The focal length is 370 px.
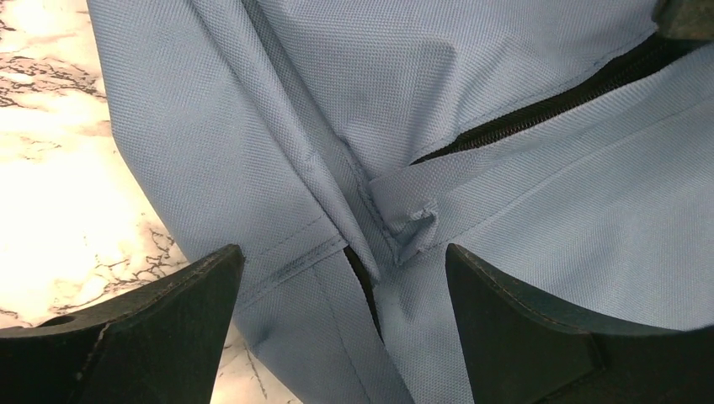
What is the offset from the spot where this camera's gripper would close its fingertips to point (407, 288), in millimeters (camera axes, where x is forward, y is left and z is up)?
(3, -27, -15)

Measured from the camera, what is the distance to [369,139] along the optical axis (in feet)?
0.420

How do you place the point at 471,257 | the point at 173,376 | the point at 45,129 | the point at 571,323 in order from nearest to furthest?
the point at 571,323, the point at 173,376, the point at 471,257, the point at 45,129

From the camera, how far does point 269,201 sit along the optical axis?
0.139 meters

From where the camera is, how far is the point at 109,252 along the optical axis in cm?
16.5

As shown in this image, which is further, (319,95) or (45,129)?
(45,129)

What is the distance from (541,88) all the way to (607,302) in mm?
124

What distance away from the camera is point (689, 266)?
0.204 metres

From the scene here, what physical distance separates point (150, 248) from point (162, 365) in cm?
10.0

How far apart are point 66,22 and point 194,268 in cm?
13.9

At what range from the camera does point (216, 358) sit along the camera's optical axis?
121mm

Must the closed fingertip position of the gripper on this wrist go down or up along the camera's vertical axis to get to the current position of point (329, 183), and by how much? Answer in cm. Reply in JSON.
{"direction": "up", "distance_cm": 2.7}

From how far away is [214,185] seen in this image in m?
0.141

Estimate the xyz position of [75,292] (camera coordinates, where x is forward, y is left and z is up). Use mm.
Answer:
(160, 127, -38)

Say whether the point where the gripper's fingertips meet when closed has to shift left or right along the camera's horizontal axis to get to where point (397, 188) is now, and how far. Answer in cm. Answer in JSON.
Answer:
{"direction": "right", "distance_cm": 2.1}

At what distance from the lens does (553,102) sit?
5.35 inches

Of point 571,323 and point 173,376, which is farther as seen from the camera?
point 173,376

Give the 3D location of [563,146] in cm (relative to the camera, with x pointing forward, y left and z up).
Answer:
(15.7, -8.8, 2.6)

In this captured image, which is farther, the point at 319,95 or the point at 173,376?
the point at 319,95

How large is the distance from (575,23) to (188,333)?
0.164m

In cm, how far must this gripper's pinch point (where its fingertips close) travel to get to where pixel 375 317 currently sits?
3.0

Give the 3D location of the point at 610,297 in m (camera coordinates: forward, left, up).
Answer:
(0.185, -0.128, -0.047)

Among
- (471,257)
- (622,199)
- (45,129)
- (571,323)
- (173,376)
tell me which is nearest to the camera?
(571,323)

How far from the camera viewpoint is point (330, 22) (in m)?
0.114

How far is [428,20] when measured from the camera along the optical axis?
0.113 m

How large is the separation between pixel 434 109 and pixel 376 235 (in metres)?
0.056

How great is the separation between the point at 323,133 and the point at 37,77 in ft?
0.437
